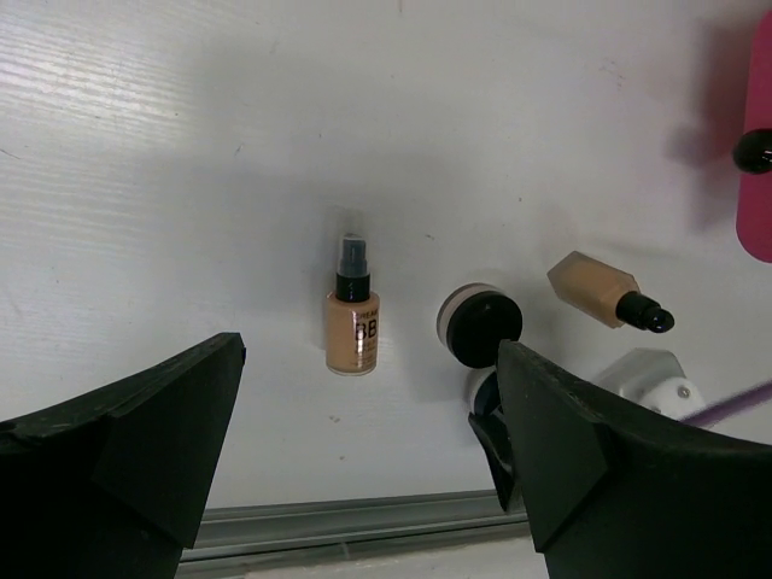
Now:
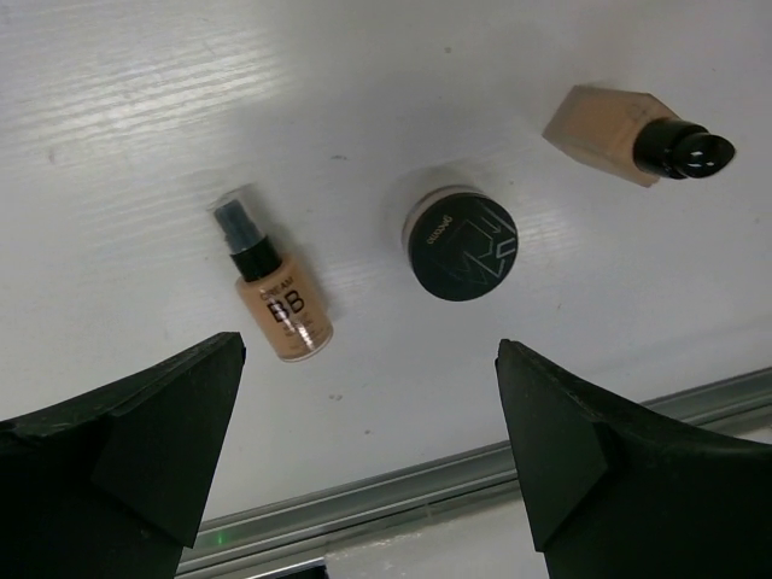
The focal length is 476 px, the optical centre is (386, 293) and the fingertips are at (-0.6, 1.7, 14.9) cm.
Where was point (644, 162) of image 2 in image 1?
[622, 312]
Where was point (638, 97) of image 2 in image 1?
[624, 274]
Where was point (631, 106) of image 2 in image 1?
[619, 278]
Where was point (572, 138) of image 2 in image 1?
[571, 282]
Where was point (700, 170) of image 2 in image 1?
[654, 328]
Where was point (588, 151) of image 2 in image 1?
[582, 294]
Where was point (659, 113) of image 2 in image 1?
[636, 289]
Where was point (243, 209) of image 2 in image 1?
[365, 249]
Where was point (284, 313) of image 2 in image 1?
[362, 334]
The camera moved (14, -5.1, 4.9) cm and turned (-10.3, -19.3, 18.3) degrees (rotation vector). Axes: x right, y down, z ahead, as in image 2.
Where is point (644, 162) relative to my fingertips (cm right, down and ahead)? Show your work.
Match in image 1: (622, 312)
Lens distortion: small
Corrected for the turn = (622, 312) rotated by (10.3, 19.3, -18.3) degrees = (857, 89)
Disparity in x = 857 − 644 = 213 px
Pixels from centre = 857 − 386 = 471 px
Depth = (focal length × move right − pixels from centre × move ahead) / disparity = (476 × 14 − 471 × 4.9) / 213 = (6664 − 2307.9) / 213 = 4356.1 / 213 = 20.5 cm
Right of the camera ≈ 11.3 cm
Down from the camera ≈ -5.7 cm
From the fingertips = (right, down, depth) − fingertips = (11.3, -5.7, 20.5) − (-0.6, 1.7, 14.9) = (11.9, -7.4, 5.6) cm
Between the fingers? no
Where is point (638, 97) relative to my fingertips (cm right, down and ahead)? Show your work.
Match in image 1: (624, 274)
Lens distortion: small
Corrected for the turn = (624, 274) rotated by (10.3, 19.3, -18.3) degrees = (850, 38)
Disparity in x = 850 − 638 = 212 px
Pixels from centre = 850 − 386 = 464 px
Depth = (focal length × move right − pixels from centre × move ahead) / disparity = (476 × 14 − 464 × 4.9) / 212 = (6664 − 2273.6) / 212 = 4390.4 / 212 = 20.7 cm
Right of the camera ≈ 11.1 cm
Down from the camera ≈ -8.7 cm
From the fingertips = (right, down, depth) − fingertips = (11.1, -8.7, 20.7) − (-0.6, 1.7, 14.9) = (11.7, -10.4, 5.8) cm
Between the fingers? no
